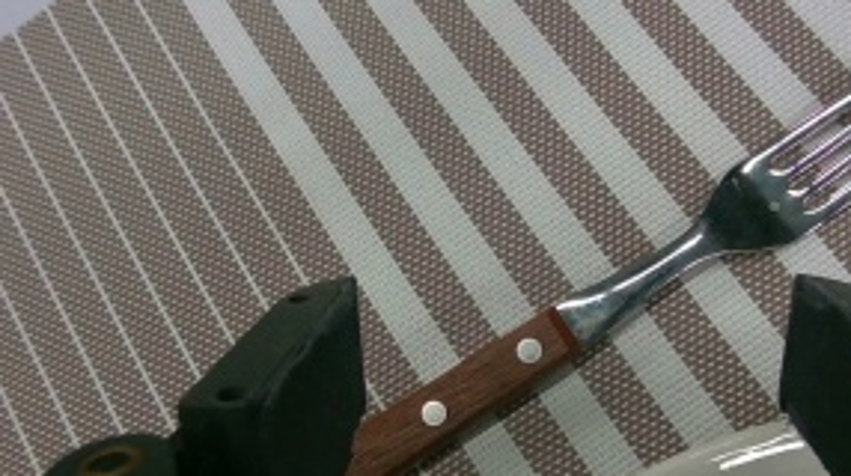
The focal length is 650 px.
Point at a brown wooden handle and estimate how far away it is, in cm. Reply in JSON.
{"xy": [498, 373], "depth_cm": 15.6}
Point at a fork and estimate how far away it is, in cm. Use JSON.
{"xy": [801, 182], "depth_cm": 16.2}
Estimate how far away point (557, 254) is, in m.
0.167
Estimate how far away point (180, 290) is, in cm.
17.9
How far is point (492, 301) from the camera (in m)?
0.167
